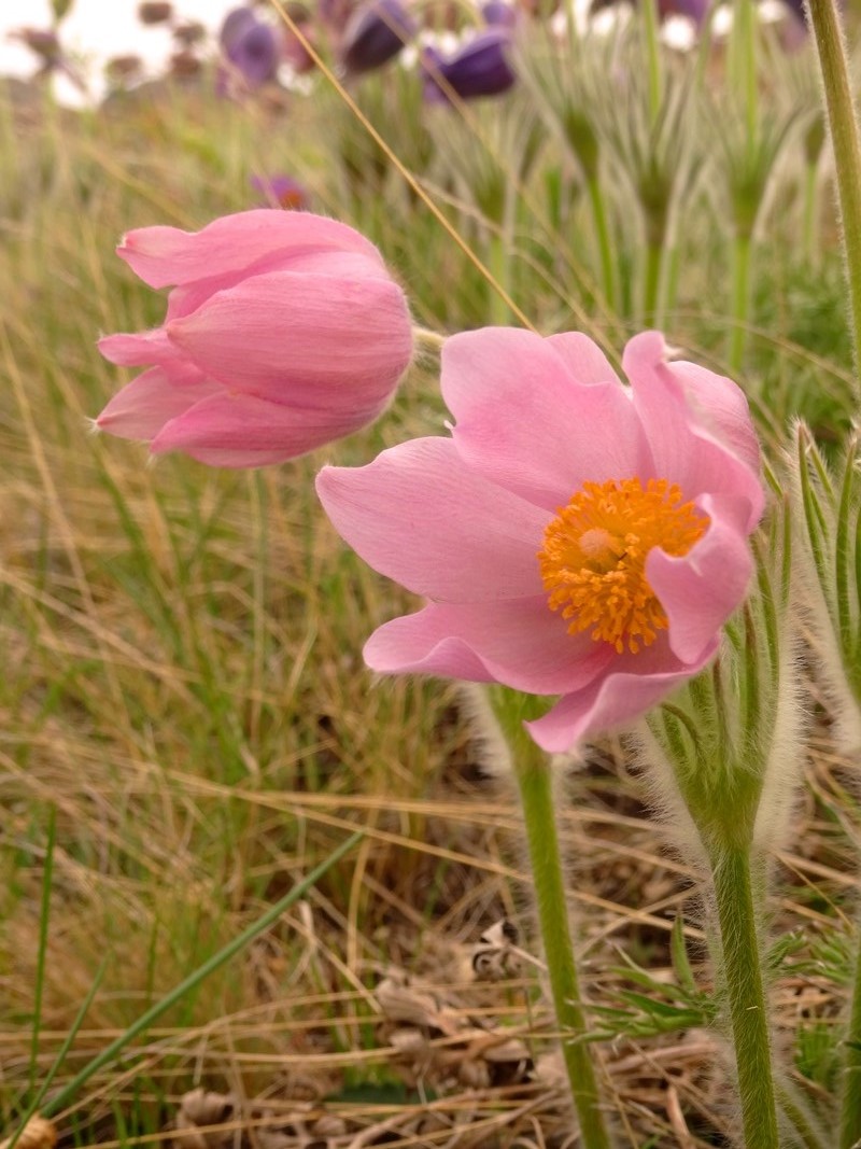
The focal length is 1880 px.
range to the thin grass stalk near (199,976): 30 centimeters.
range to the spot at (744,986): 24 centimeters.
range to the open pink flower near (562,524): 23 centimeters.
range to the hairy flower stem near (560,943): 29 centimeters.
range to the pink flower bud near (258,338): 24 centimeters.
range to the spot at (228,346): 24 centimeters.
